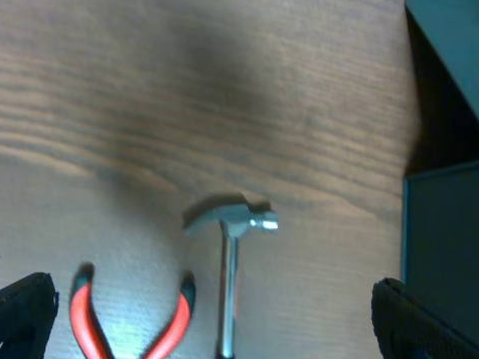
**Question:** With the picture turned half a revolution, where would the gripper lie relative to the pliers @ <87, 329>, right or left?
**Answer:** left

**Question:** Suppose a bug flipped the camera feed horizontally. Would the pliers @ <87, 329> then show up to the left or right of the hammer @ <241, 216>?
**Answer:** right

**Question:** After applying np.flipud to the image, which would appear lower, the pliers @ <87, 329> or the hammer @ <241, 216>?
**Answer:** the hammer

